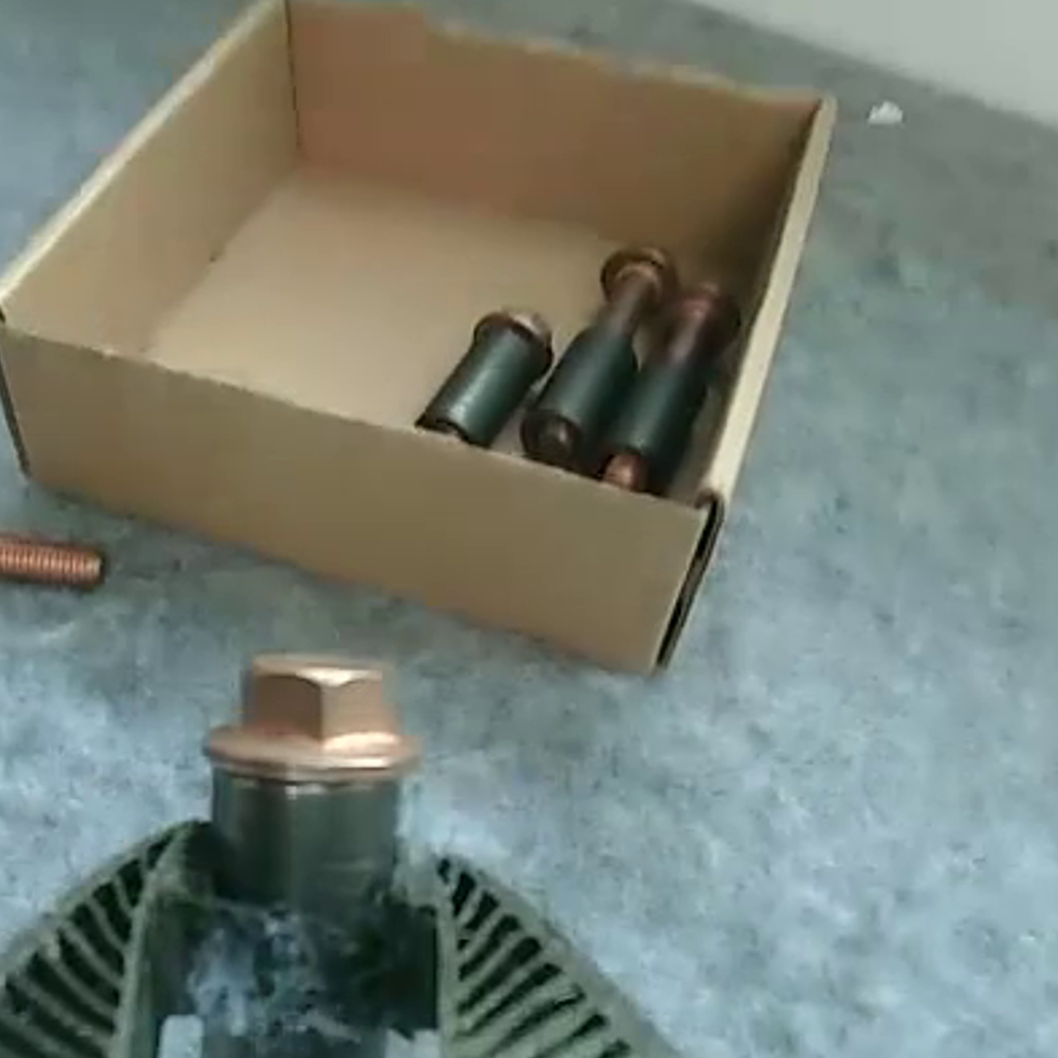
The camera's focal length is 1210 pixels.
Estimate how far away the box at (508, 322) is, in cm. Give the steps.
True size ≈ 15.1 cm
Edges: (76, 196), (760, 396)
Apparent size = √((760 − 76)² + (396 − 196)²) = 713 px
Depth = focal length × true size ÷ apparent size = 1210 × 15.1 ÷ 713 = 25.6 cm
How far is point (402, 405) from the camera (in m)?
0.301
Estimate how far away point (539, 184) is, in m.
0.343
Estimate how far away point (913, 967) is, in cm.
21.6
